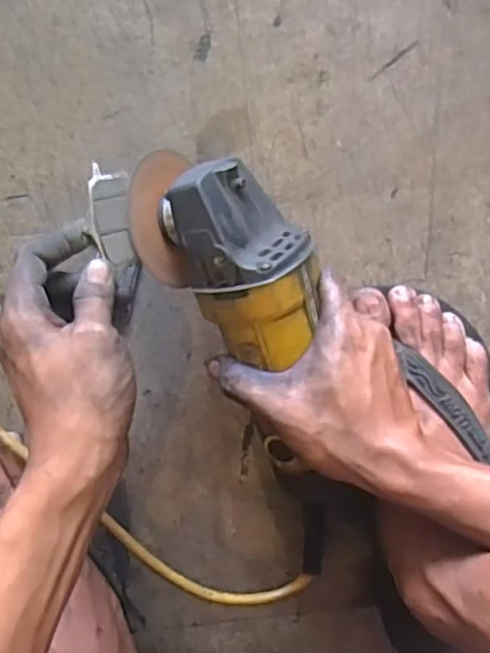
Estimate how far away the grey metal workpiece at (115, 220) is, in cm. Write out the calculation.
Opposite edges: (105, 172), (115, 266)
Physical size: about 5.4 cm
Size in the image = sqrt((115 - 105)^2 + (266 - 172)^2) = 95 px
Focal length: about 660 px
Depth = focal length * physical size / size in the image = 660 * 5.4 / 95 = 37.5 cm
